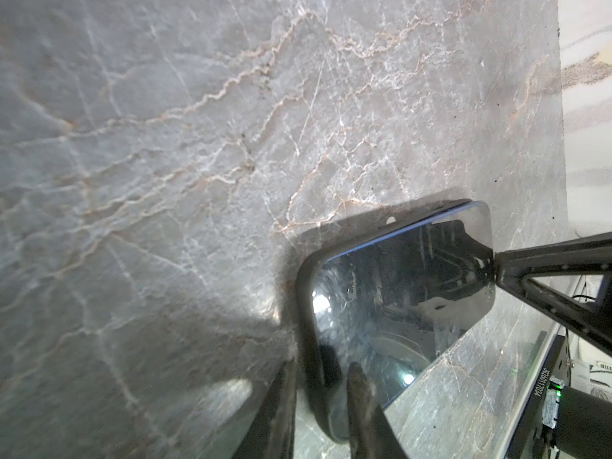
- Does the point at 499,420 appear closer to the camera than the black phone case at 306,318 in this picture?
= no
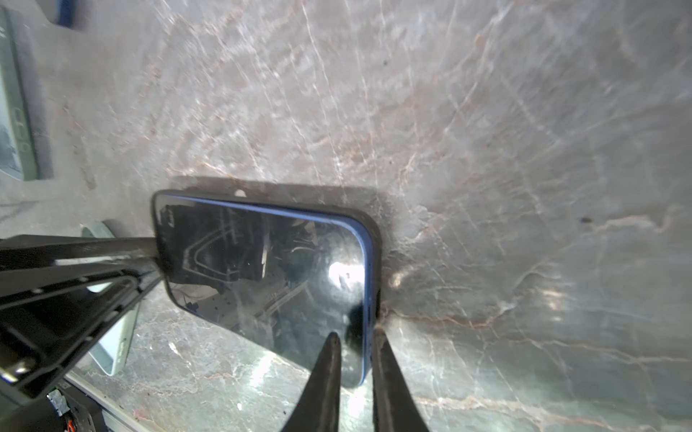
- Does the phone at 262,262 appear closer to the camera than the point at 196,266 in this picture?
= yes
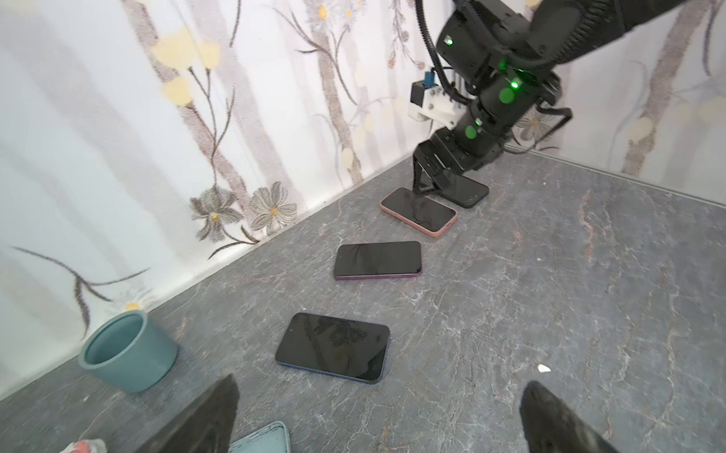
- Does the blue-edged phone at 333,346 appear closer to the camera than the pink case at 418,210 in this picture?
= yes
